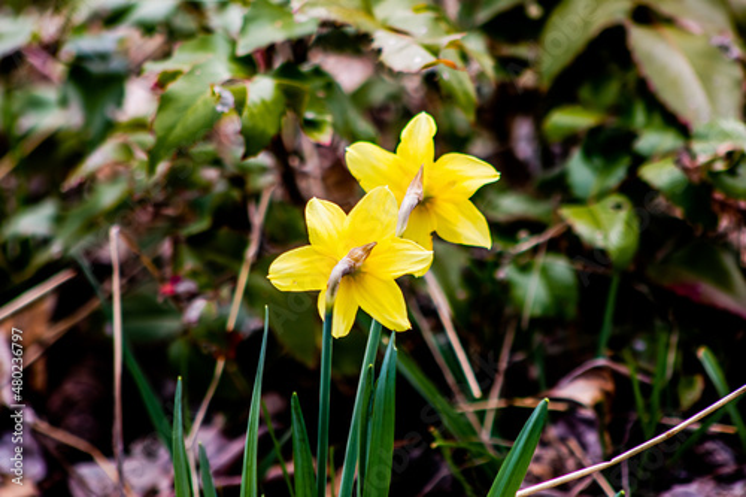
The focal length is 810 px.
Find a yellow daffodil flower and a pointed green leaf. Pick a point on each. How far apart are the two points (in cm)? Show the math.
Yellow daffodil flower: pixel (354, 261), depth ~ 36.9 cm
Pointed green leaf: pixel (148, 399), depth ~ 50.0 cm
Offset across the image ~ 15.6 cm
Depth offset = 50.0 - 36.9 = 13.1 cm
Total distance = sqrt(offset across the image**2 + depth offset**2) = sqrt(15.6**2 + 13.1**2) = 20.4 cm
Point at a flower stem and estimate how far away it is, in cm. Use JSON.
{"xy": [358, 414], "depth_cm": 41.0}
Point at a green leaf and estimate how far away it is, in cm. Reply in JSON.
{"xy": [187, 111], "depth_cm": 50.3}
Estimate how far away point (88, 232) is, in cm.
70.6
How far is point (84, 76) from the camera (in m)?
0.701
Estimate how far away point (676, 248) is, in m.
0.614
